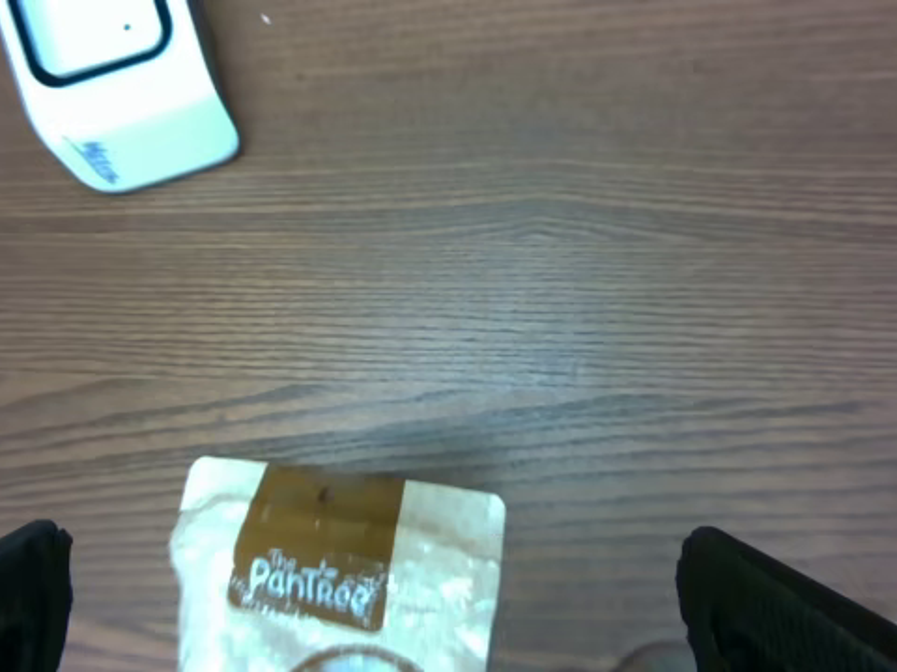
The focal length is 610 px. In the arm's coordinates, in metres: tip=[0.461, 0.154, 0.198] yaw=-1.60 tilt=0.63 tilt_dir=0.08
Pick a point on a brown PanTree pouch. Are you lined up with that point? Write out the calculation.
Brown PanTree pouch: at (339, 566)
Spot straight below the gripper: (422, 490)
Offset right in the image ≈ -0.035 m
Offset up in the image ≈ -0.032 m
Image right, in the arm's axes = (cos(yaw), sin(yaw)) = (cos(-1.60), sin(-1.60)) = (-0.029, -1.000)
Image up, in the arm's axes = (-sin(yaw), cos(yaw)) = (1.000, -0.029)
Move = offset right × image right + offset up × image up = -0.035 × (-0.029, -1.000) + (-0.032) × (1.000, -0.029) = (-0.031, 0.036) m
Target = tip + move = (0.461, 0.154) + (-0.031, 0.036) = (0.430, 0.190) m
Length of the move = √((-0.031)² + 0.036²) = 0.048 m
Lined up (within 0.02 m)? 0.048 ≥ 0.02, so no
